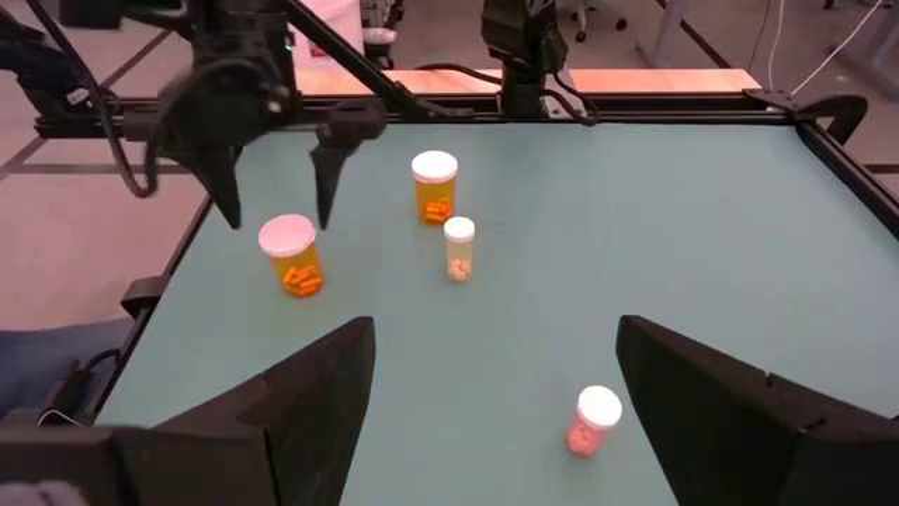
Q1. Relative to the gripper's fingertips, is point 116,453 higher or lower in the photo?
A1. Point 116,453 is lower in the photo.

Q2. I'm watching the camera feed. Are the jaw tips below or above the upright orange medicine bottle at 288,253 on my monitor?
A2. In the image, the jaw tips are below the upright orange medicine bottle at 288,253.

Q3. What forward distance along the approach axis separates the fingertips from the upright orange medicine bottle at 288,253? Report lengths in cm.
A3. Something like 25.2 cm.

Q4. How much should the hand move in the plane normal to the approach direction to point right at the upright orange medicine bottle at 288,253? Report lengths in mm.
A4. Go 145 mm left and 74 mm down.

